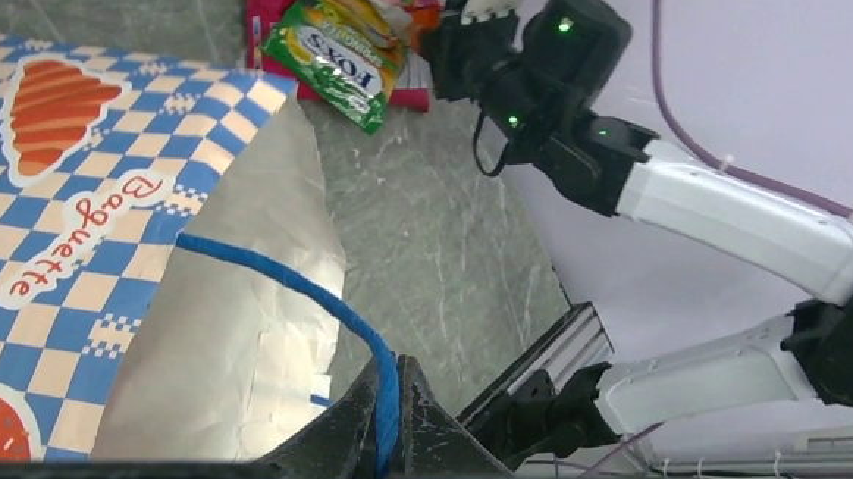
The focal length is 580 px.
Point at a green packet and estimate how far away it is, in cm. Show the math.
Position in the image: (320, 41)
Edge pixels: (287, 12), (391, 93)
Apparent size = sqrt((391 - 287)**2 + (93 - 12)**2) = 132 px
Real size ~ 12.9 cm
Depth = focal length * real size / apparent size = 580 * 12.9 / 132 = 56.7 cm
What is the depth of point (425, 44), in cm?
57.3
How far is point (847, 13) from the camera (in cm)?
59.5
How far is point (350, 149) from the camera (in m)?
0.64
